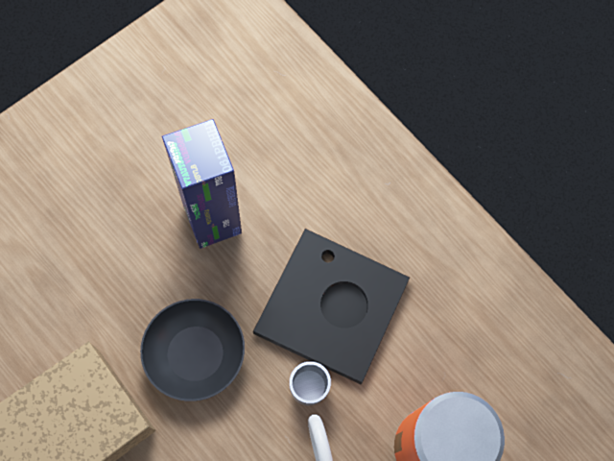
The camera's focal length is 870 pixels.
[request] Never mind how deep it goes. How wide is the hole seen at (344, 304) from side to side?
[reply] 4 cm
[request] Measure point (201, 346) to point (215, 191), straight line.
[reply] 16 cm
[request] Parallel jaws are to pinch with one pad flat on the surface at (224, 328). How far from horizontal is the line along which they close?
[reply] 49°
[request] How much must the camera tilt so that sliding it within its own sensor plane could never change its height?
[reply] 17°
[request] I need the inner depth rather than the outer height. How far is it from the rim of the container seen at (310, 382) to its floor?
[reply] 3 cm
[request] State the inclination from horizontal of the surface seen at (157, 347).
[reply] 40°
